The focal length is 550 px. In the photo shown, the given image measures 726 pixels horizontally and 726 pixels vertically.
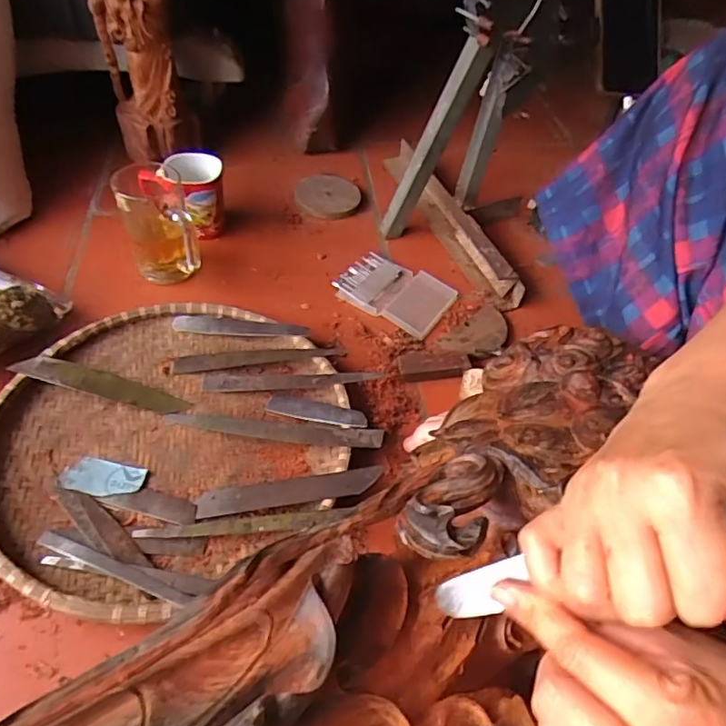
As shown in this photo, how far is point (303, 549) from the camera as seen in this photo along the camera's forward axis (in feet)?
0.848

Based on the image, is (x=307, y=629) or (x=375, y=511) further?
(x=375, y=511)

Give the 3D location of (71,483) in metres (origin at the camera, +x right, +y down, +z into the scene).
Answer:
(-0.266, 0.110, 0.510)

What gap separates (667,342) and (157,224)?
57.3 cm

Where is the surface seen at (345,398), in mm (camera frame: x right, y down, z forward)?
(-18, 36, 573)

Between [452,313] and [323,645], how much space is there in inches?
20.69

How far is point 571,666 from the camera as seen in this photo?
0.208m

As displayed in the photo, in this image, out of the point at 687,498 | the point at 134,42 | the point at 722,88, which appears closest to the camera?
the point at 687,498

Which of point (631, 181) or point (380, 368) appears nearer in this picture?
point (631, 181)

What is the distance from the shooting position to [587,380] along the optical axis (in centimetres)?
32.0

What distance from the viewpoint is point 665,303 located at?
0.425 metres

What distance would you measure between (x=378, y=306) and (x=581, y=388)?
15.76 inches

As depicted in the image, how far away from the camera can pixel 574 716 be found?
197 mm

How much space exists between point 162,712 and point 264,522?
0.286 m

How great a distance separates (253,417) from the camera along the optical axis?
58.1cm

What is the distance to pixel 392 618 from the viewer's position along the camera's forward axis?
0.815 ft

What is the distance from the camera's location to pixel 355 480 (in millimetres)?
507

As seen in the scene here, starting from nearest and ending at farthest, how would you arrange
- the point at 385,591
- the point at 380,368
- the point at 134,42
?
the point at 385,591, the point at 380,368, the point at 134,42

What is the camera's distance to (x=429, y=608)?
26.1 cm

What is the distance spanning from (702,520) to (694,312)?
0.274 metres

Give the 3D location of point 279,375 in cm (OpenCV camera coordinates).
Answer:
(-9.2, 1.3, 60.8)

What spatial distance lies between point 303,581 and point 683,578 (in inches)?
6.11

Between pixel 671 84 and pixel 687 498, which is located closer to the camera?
pixel 687 498
